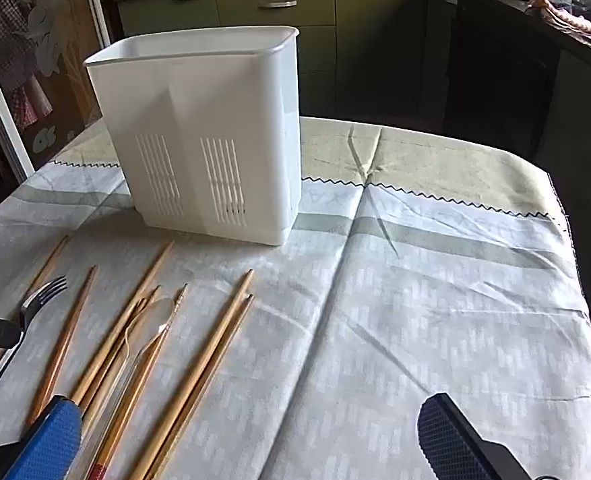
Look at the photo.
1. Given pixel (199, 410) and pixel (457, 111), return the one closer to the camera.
pixel (199, 410)
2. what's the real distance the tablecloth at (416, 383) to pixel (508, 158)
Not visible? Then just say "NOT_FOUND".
31.8 centimeters
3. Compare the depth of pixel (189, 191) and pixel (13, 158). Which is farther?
pixel (13, 158)
